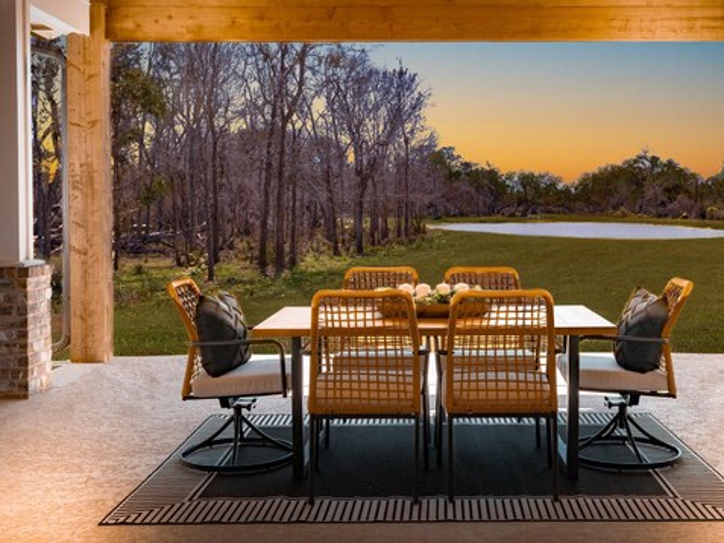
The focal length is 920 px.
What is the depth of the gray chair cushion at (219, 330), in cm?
428.5
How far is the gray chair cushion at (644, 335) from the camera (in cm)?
430.1
